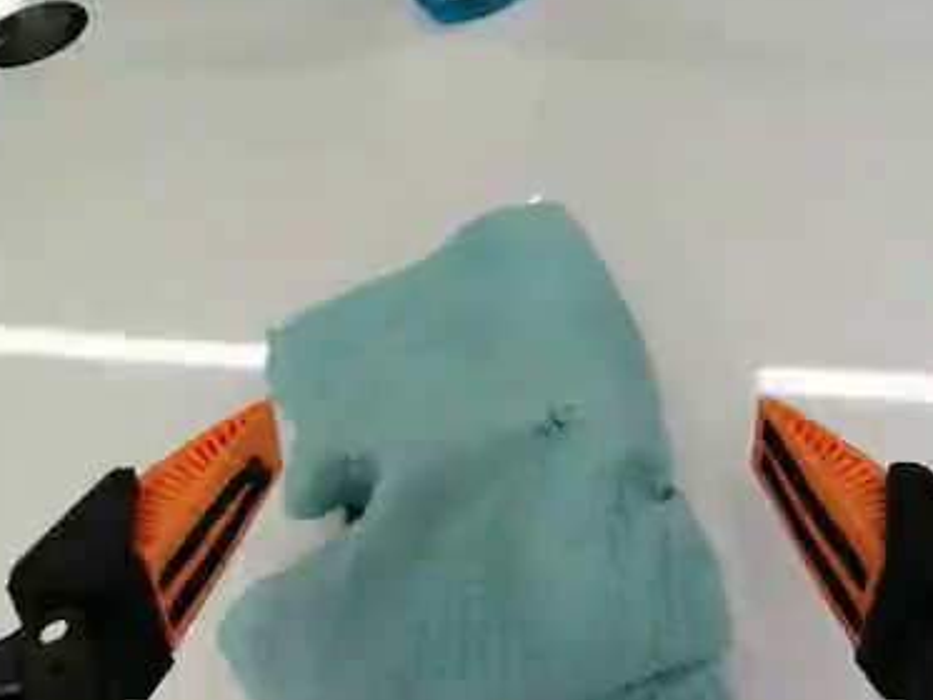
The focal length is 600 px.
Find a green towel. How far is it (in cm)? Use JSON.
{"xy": [489, 666], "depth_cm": 19.5}
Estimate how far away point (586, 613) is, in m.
0.205
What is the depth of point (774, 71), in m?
0.412
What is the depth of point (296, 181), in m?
0.385
